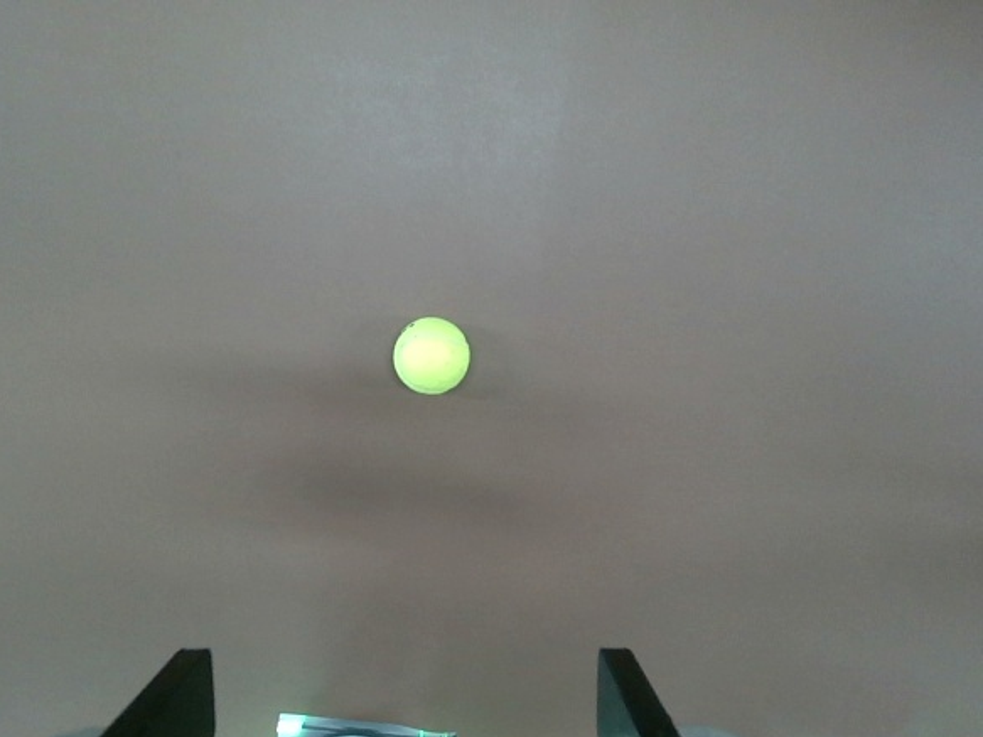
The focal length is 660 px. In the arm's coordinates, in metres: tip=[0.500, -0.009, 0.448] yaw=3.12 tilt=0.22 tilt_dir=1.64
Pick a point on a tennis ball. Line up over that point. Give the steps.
Tennis ball: at (430, 346)
Spot straight below the gripper: (425, 341)
Gap right in the picture ≈ 0.004 m
Gap up in the picture ≈ -0.004 m
Picture right, in the arm's axes = (cos(yaw), sin(yaw)) = (cos(3.12), sin(3.12)) = (-1.000, 0.022)
Picture up, in the arm's axes = (-sin(yaw), cos(yaw)) = (-0.022, -1.000)
Move = gap right × picture right + gap up × picture up = 0.004 × (-1.000, 0.022) + (-0.004) × (-0.022, -1.000) = (-0.004, 0.004) m
New position = tip + move = (0.500, -0.009) + (-0.004, 0.004) = (0.496, -0.005) m
Distance to move = √((-0.004)² + 0.004²) = 0.006 m
Lined up to begin with (within 0.02 m)? 0.006 < 0.02, so yes
